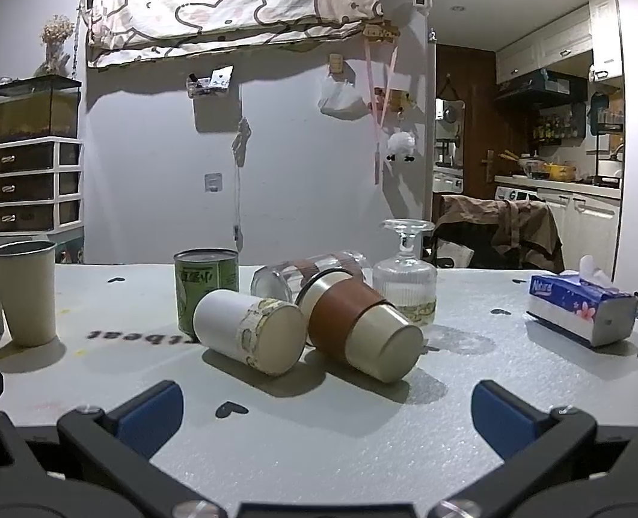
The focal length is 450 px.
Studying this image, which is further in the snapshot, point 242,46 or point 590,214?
point 590,214

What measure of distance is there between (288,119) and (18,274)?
1.039 meters

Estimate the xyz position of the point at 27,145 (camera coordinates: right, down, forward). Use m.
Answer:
(-0.856, -0.339, 1.085)

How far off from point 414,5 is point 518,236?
2.634 feet

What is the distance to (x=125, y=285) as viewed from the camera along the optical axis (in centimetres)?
64.1

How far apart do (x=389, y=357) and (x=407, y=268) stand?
13.7cm

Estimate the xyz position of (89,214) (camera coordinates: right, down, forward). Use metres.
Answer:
(-0.760, -0.151, 1.341)

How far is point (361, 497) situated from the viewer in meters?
0.223

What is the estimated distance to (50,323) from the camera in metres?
0.419

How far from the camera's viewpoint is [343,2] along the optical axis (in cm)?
117.9

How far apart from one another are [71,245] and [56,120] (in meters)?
0.398

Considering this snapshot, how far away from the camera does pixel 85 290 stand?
0.610m

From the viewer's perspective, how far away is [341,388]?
1.158ft

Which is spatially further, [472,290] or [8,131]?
[8,131]

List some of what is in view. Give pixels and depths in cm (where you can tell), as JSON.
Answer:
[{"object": "grey foam-topped table", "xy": [442, 434], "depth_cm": 28.4}, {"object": "blue-and-white cardboard tissue box", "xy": [581, 306], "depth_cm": 42.3}, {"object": "green metal can", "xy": [205, 291]}]

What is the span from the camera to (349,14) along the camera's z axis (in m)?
1.185

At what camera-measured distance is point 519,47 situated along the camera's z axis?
2.702 meters

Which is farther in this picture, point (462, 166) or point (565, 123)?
point (462, 166)
